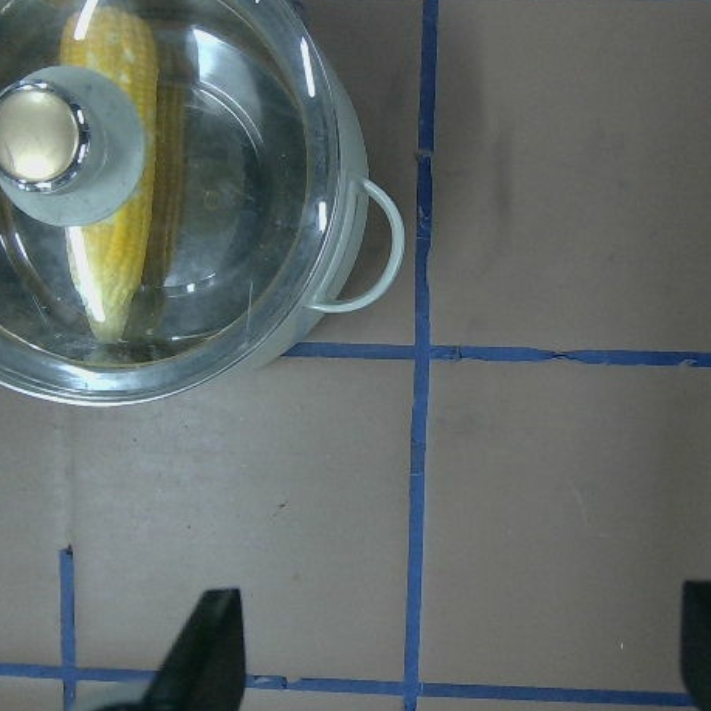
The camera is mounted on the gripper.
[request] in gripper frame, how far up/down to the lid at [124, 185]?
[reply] up: 10.8cm
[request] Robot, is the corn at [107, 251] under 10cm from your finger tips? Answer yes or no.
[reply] no
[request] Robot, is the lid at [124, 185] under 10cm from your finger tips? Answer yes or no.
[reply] no
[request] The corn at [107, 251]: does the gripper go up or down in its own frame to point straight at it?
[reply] up
